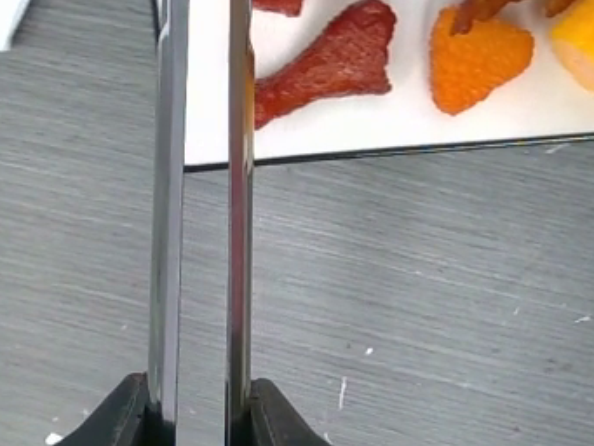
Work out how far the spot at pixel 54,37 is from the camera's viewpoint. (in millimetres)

280

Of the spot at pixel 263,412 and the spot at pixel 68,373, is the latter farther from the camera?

yes

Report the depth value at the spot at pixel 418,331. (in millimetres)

301

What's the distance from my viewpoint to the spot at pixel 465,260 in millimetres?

290

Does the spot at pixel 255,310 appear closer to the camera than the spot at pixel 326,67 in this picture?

no

